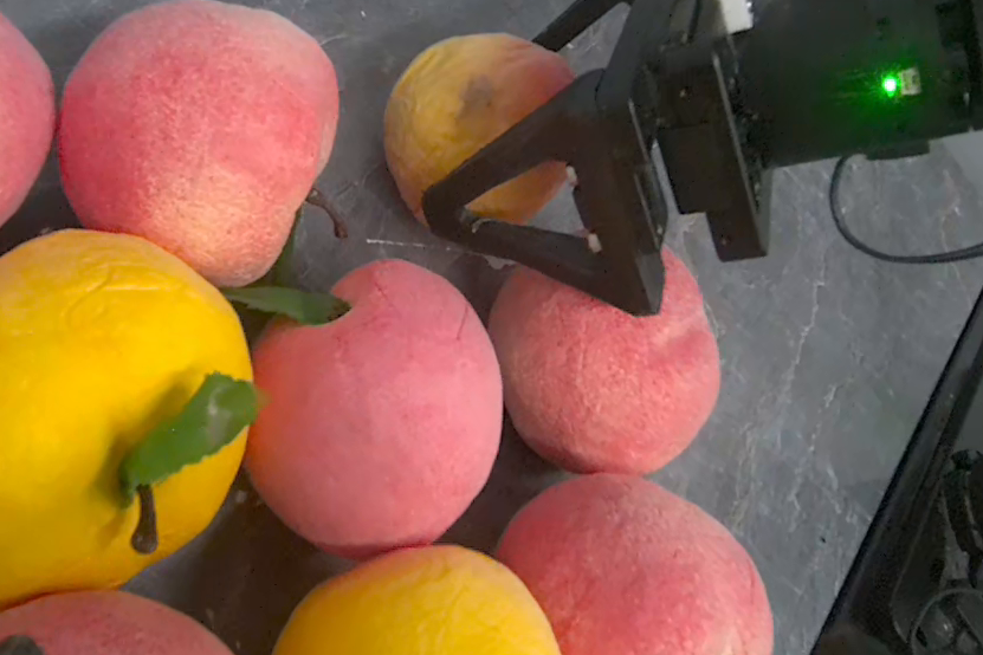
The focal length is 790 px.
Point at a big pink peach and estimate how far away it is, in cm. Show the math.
Position in the image: (381, 389)
Endpoints: (263, 497), (488, 340)
Apparent span = √((488 - 263)² + (497 - 340)²) = 274 px
Physical span ≈ 6.9 cm
Distance from the camera = focal length × physical span / apparent span = 790 × 6.9 / 274 = 19.9 cm
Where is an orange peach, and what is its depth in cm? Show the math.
Position in the image: (200, 93)
Endpoints: (73, 72), (314, 179)
Apparent span = √((314 - 73)² + (179 - 72)²) = 264 px
Physical span ≈ 6.6 cm
Distance from the camera = focal length × physical span / apparent span = 790 × 6.6 / 264 = 19.8 cm
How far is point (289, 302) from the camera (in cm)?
21.6
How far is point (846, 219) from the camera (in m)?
0.47
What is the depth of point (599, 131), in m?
0.21
